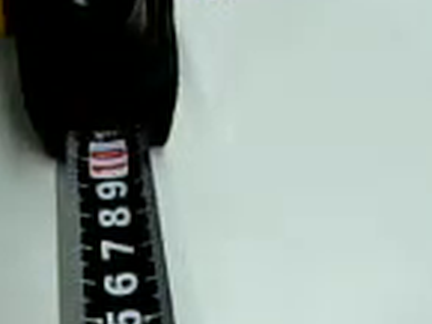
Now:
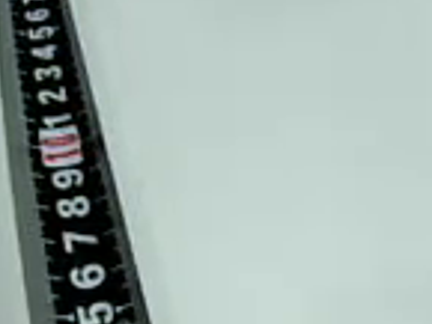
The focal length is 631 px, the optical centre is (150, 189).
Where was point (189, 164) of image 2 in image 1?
out of view
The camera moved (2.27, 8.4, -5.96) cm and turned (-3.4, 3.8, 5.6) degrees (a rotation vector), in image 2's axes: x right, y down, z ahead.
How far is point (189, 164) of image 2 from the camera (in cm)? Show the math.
Match in image 1: out of view, so can't triangulate
Depth by eye ≈ 16.8 cm
